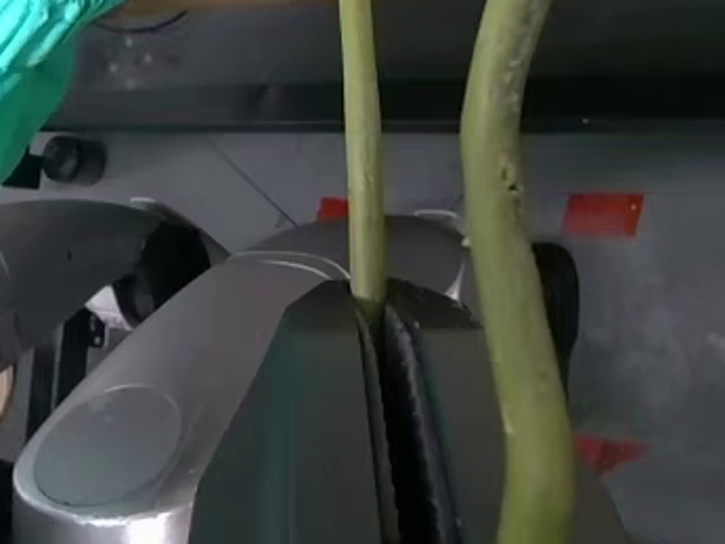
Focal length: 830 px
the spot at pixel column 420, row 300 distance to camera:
8.7 cm
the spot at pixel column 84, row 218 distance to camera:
55.2 cm
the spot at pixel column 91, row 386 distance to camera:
30.1 cm
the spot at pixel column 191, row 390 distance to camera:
28.6 cm
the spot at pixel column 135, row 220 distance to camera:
60.6 cm
